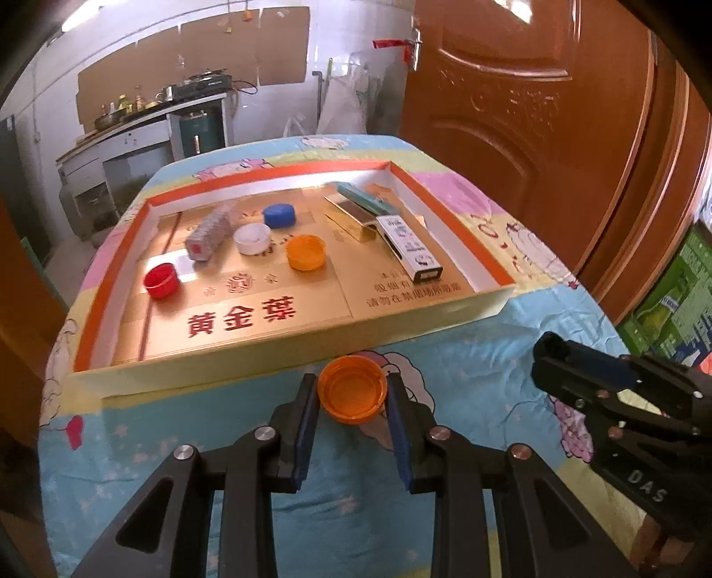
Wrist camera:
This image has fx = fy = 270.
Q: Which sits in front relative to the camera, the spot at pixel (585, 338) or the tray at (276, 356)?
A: tray at (276, 356)
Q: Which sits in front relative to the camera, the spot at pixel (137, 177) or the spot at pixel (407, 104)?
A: spot at pixel (407, 104)
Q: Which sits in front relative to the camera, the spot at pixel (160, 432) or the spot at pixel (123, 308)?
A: spot at pixel (160, 432)
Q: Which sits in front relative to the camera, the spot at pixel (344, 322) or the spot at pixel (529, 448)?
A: spot at pixel (529, 448)
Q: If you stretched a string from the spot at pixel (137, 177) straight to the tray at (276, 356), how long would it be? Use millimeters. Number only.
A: 2045
